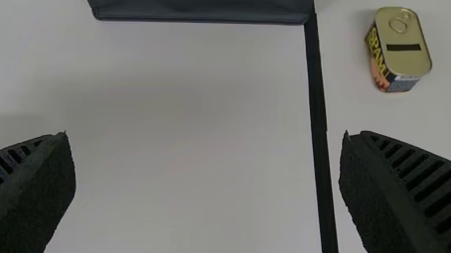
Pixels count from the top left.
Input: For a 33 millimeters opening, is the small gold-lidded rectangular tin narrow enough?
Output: no
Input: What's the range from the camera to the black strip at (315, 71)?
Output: approximately 500 millimeters
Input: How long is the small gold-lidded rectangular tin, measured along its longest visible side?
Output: approximately 106 millimeters
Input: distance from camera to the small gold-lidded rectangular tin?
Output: approximately 466 millimeters
